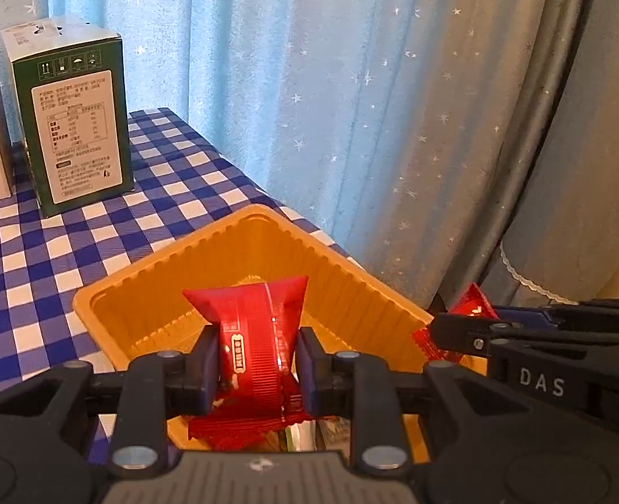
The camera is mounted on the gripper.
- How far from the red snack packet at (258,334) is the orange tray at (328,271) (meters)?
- 0.249 m
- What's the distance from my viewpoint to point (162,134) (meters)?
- Around 0.647 m.
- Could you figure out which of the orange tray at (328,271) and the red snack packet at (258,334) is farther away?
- The farther one is the orange tray.
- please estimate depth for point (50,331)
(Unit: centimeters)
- Point (50,331) sits about 33.8 cm away.
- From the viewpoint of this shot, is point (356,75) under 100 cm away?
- yes
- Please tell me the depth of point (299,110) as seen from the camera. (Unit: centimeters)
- About 88.2 cm.
